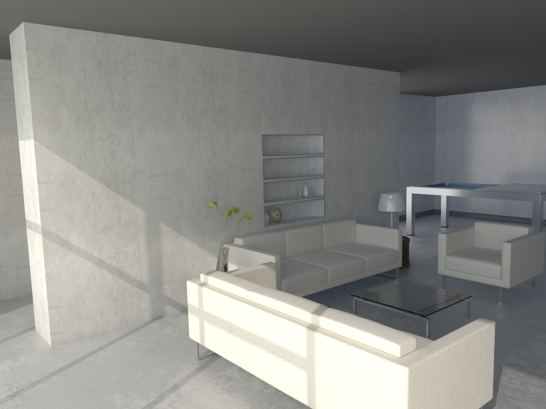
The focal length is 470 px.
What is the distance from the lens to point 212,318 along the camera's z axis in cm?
321

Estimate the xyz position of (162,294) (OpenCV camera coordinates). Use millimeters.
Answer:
(-1024, 836, 4375)

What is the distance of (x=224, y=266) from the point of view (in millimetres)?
4212

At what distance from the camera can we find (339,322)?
94.0 inches

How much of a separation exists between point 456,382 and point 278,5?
2560 millimetres

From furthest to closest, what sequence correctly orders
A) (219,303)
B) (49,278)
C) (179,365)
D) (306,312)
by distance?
(49,278), (179,365), (219,303), (306,312)

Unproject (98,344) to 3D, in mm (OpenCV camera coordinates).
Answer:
(-1400, 1126, 3791)

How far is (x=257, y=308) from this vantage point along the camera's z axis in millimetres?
2813

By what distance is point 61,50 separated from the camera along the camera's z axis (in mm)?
3657

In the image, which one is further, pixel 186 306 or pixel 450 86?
pixel 450 86

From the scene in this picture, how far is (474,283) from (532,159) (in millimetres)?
4573

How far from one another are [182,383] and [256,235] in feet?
6.24

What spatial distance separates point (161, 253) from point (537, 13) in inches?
144

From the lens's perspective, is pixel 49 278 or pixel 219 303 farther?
pixel 49 278

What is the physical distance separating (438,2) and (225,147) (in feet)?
7.60

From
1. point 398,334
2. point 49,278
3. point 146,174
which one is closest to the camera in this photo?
point 398,334

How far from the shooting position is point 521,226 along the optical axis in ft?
16.1

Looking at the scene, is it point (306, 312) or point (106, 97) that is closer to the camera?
point (306, 312)

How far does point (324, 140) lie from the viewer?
18.3ft

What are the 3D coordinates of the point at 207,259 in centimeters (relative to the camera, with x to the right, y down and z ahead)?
(-64, 54, 466)

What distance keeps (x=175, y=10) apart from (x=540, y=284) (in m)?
4.56

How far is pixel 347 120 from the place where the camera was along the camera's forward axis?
582 cm

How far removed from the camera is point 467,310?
4.16m
